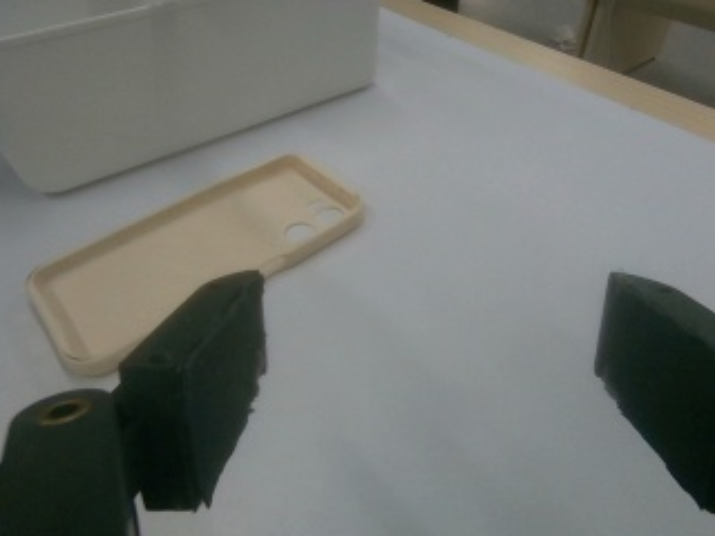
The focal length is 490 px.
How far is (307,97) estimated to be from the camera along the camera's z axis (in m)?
0.367

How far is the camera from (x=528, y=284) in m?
0.246

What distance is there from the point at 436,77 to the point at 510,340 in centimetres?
27.2

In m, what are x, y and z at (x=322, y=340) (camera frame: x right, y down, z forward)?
(-0.016, 0.034, 0.228)

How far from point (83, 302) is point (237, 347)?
0.670 feet

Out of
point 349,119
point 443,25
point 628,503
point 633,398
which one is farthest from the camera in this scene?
point 443,25

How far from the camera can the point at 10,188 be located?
0.325 meters

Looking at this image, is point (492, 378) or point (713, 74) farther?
point (713, 74)

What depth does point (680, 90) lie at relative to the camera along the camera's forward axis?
178.0 cm

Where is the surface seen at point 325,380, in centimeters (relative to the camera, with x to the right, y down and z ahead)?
(-1.4, 4.9, 21.3)

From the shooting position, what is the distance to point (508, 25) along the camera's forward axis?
217.1 centimetres

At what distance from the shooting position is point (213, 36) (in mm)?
304

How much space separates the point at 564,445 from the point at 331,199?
0.613 feet

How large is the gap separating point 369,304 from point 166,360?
177 millimetres

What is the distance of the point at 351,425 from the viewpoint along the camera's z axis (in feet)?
0.651

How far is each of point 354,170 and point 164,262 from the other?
13.0 centimetres

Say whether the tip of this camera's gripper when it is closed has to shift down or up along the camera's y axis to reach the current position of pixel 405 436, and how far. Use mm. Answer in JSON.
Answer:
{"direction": "down", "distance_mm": 61}

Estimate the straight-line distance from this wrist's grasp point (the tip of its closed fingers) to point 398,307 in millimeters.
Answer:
129

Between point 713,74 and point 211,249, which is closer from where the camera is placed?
point 211,249

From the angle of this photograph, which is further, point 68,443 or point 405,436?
point 405,436

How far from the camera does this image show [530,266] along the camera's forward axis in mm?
254

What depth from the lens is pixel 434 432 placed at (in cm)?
19.4

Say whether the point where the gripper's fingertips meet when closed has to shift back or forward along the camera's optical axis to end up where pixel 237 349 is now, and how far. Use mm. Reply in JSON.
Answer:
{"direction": "back", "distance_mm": 28}

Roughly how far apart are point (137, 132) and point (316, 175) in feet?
0.381

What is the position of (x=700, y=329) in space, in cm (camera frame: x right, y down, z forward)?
(5.0, 0.9, 6.7)

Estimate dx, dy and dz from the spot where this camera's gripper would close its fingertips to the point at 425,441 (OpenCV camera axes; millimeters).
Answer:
(11, 62, 80)

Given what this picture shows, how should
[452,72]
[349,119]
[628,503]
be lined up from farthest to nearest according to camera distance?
[452,72], [349,119], [628,503]
